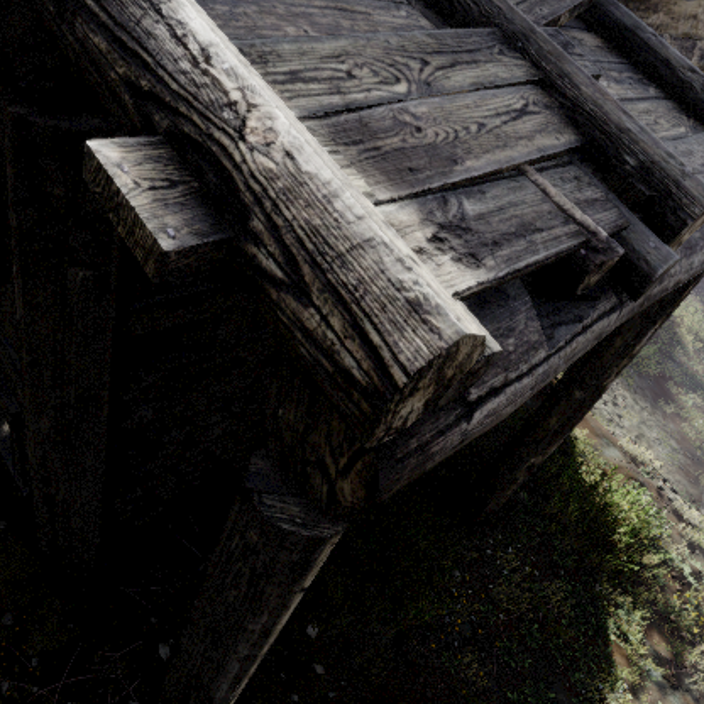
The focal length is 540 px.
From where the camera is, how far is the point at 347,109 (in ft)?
6.88

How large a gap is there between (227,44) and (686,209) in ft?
7.48

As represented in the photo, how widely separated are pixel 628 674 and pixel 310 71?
23.8 ft

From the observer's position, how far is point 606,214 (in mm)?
2678

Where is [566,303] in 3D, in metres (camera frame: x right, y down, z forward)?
(0.97, -0.21, 2.63)

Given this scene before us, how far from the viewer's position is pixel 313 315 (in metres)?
1.40

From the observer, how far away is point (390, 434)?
5.27 feet

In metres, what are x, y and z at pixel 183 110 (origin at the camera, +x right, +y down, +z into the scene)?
(-0.49, -0.69, 1.55)

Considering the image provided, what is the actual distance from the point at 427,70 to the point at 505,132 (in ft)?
1.45

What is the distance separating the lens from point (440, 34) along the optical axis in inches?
109

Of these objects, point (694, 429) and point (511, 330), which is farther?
point (694, 429)

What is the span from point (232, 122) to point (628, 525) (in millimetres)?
8061

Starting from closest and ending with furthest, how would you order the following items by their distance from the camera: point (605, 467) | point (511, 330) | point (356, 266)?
1. point (356, 266)
2. point (511, 330)
3. point (605, 467)

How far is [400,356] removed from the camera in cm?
131

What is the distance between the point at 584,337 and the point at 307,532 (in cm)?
160

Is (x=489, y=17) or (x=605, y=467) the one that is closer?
(x=489, y=17)

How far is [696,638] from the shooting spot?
7.15m

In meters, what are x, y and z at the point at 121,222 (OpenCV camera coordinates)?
(-0.64, -0.35, 1.45)

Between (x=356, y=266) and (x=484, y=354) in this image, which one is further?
(x=484, y=354)

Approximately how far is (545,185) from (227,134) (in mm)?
1556

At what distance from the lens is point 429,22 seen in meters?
3.08

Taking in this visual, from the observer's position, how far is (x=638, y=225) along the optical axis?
2743 mm

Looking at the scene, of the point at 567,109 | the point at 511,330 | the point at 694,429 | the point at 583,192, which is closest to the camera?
the point at 511,330
